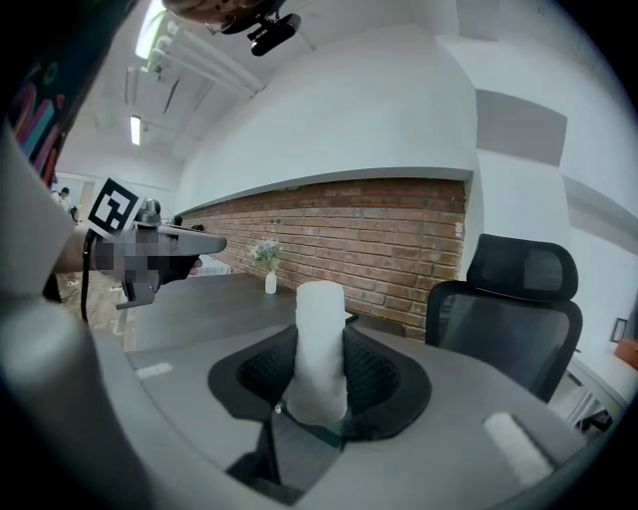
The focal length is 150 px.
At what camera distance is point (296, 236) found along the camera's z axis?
0.91m

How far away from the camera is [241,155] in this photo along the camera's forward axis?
110.0 centimetres

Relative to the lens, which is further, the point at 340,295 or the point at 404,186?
the point at 404,186

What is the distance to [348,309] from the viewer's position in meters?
0.72

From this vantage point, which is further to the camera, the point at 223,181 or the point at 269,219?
the point at 223,181

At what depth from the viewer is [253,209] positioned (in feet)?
3.79

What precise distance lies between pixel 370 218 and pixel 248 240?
97.2 centimetres

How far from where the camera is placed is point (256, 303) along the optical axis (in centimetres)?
64.5

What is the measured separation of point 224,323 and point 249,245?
2.731 ft

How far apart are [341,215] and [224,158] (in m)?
1.53

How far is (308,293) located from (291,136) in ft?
3.39

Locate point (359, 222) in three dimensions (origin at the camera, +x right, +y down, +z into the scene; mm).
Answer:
(183, -149, 715)

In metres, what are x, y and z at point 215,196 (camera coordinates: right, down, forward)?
(-1.111, -0.592, 1.332)

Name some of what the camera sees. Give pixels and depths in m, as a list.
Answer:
- white matte cylinder [322, 339]: 0.099 m

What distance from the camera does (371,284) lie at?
67.8cm

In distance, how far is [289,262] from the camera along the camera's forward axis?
3.073ft

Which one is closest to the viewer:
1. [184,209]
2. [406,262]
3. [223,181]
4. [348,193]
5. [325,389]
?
[325,389]

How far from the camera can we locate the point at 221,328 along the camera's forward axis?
1.325 ft
